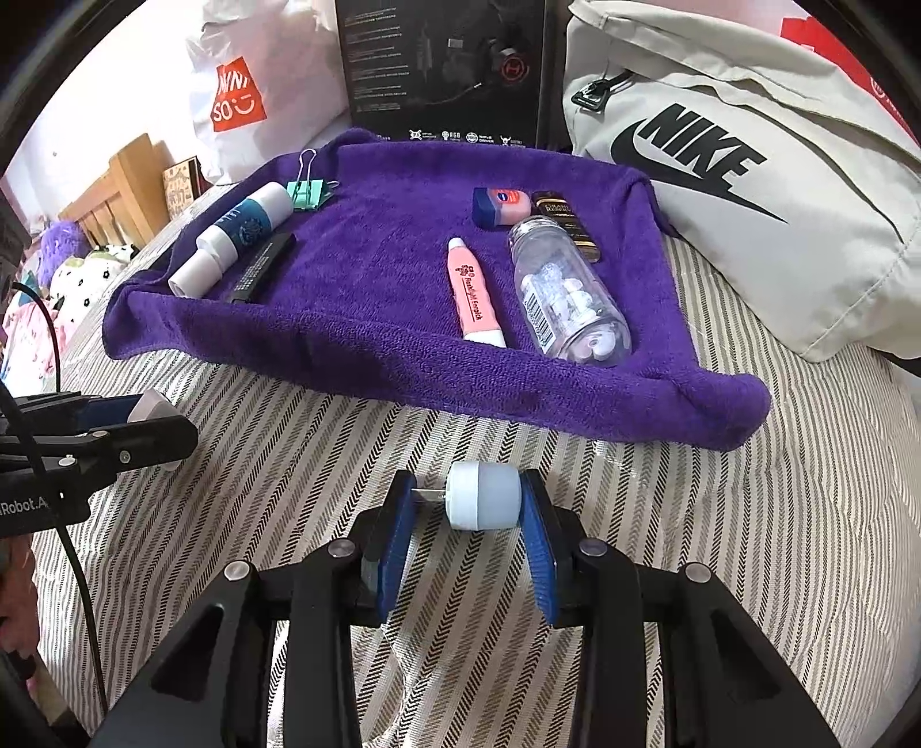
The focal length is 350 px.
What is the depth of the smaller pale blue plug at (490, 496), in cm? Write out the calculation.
Physical size ≈ 2.4 cm
Edges: (443, 496), (521, 496)
Size in the image = 521 - 443 = 78 px
Distance = focal length × physical size / size in the image = 350 × 2.4 / 78 = 10.8 cm
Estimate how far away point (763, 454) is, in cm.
12.4
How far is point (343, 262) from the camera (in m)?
0.193
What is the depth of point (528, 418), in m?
0.130
